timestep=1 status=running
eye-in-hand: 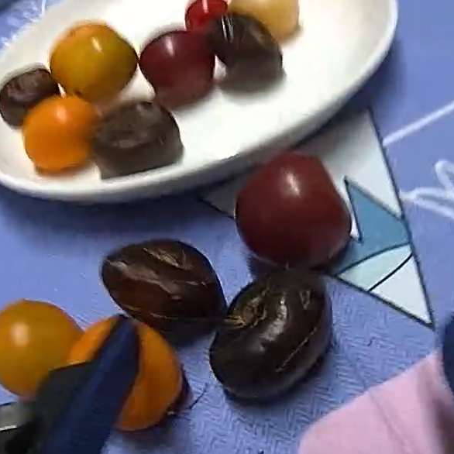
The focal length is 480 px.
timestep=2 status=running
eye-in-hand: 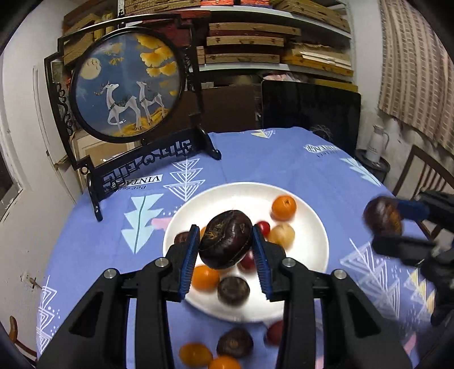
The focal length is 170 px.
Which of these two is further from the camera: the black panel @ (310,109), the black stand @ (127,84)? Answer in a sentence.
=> The black panel is the farther one.
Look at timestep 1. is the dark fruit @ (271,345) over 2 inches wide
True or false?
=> False.
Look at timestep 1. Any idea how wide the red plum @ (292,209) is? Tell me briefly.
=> 1.4 inches wide.
